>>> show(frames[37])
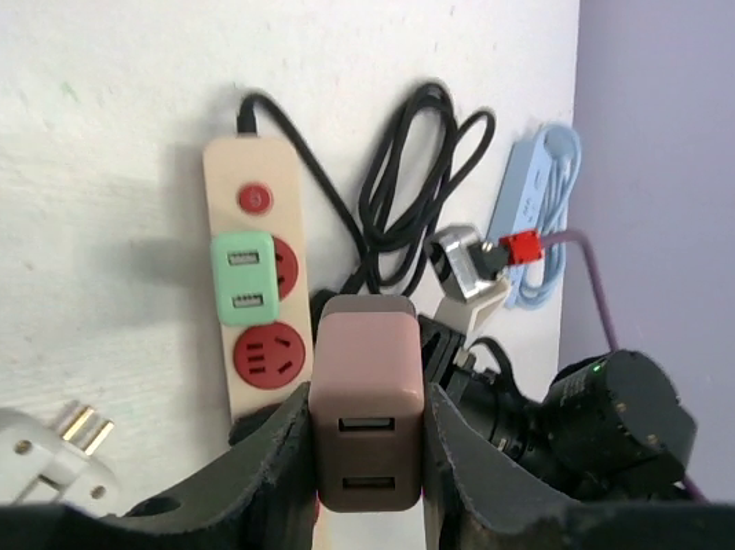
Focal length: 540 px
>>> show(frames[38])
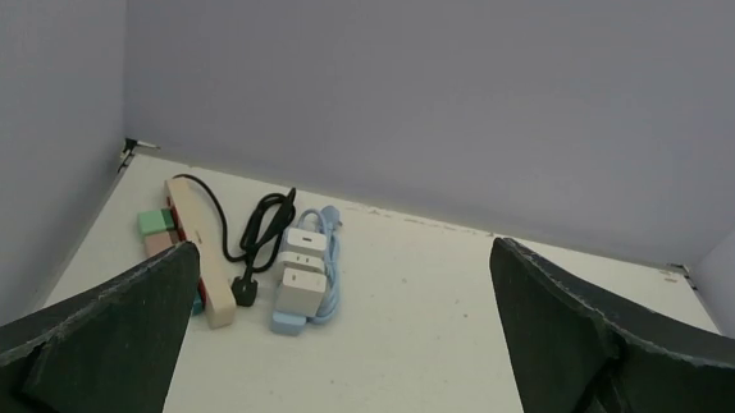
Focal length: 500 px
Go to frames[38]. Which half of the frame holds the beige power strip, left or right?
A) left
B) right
A
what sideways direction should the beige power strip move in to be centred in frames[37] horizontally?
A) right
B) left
A
